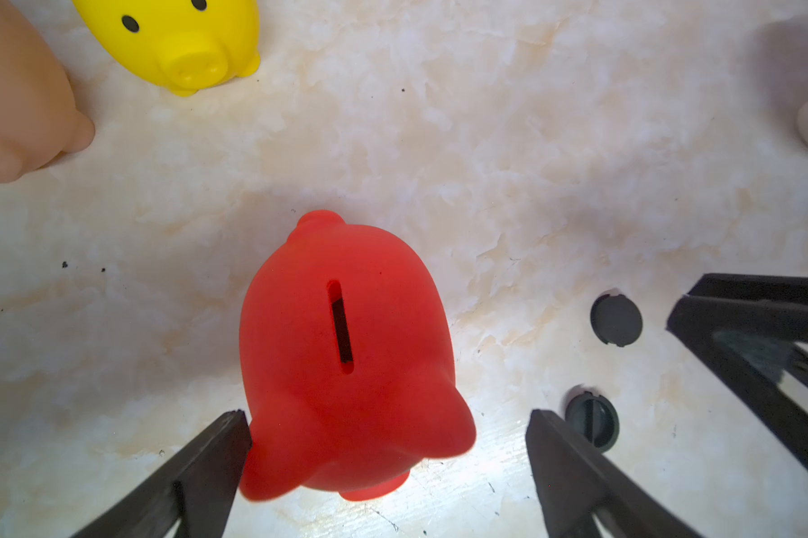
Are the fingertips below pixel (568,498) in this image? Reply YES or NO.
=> NO.
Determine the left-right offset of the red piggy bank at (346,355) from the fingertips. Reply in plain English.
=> Approximately 14 mm to the left.
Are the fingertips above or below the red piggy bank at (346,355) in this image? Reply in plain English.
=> In the image, the fingertips are below the red piggy bank at (346,355).
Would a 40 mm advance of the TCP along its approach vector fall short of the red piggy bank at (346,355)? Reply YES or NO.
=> NO
